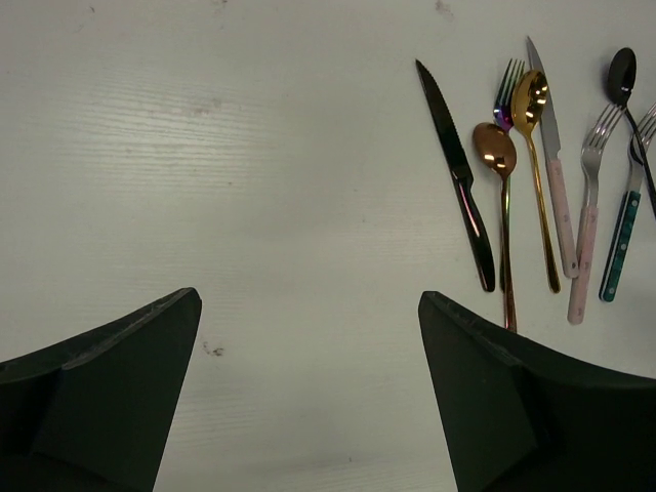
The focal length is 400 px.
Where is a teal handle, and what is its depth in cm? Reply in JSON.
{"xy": [631, 197], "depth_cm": 39.7}
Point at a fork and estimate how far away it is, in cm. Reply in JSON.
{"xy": [596, 142], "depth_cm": 39.6}
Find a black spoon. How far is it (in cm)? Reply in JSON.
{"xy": [620, 81], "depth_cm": 38.7}
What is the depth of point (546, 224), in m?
0.379
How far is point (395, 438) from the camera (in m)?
0.340
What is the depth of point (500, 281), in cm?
36.7
